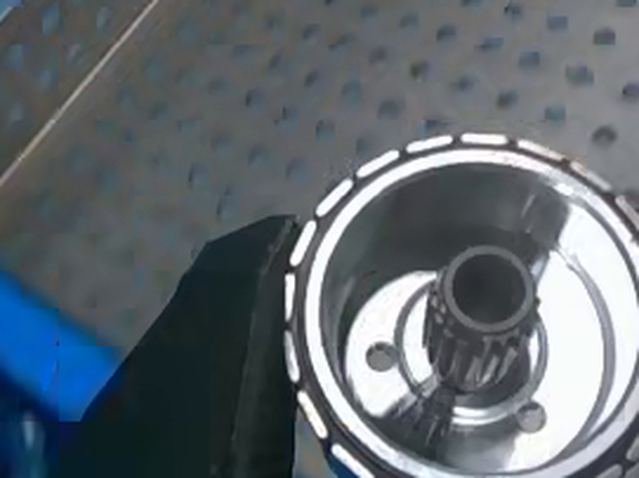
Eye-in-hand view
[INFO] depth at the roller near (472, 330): 0.09 metres
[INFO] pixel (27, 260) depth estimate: 0.29 metres
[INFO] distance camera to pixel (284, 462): 0.08 metres
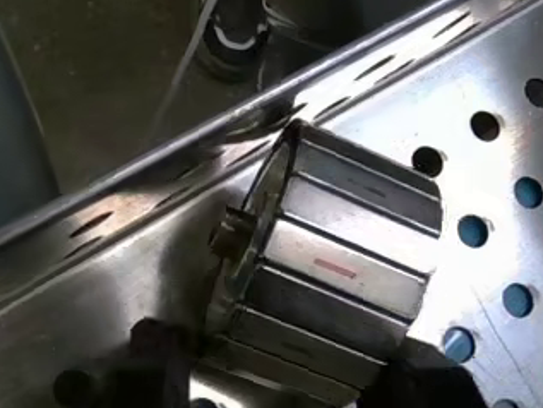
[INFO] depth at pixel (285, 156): 0.09 metres
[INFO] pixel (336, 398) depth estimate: 0.10 metres
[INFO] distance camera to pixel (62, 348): 0.10 metres
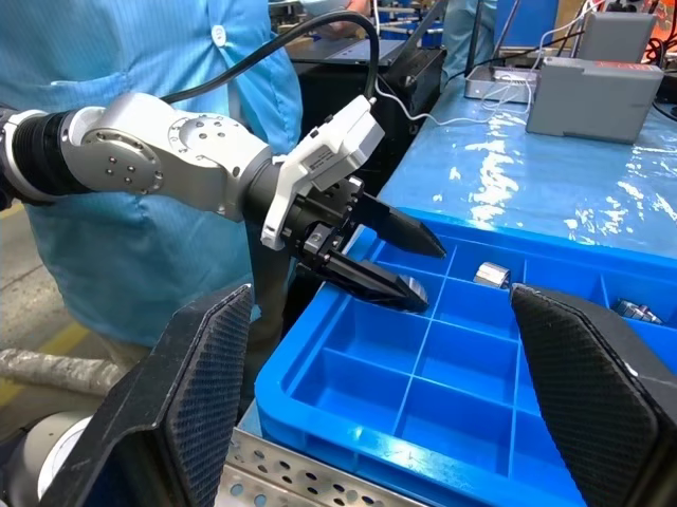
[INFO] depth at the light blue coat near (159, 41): 0.35 metres
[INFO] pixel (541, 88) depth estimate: 0.68 metres
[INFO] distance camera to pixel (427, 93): 0.83 metres
